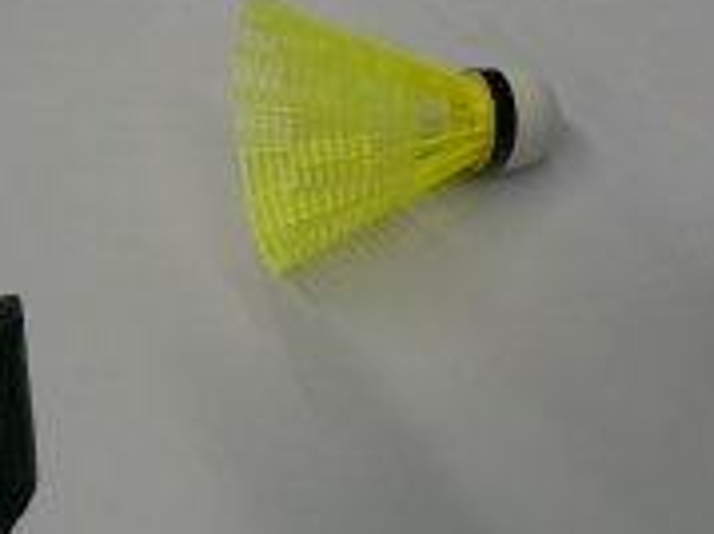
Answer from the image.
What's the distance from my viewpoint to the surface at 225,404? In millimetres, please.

206 mm

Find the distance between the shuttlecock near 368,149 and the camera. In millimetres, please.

196 mm

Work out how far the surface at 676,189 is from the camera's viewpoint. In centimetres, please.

22.6 cm

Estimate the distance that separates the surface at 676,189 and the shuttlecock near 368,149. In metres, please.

0.086 m

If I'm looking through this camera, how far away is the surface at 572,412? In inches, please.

7.8 in

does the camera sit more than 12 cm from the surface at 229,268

yes

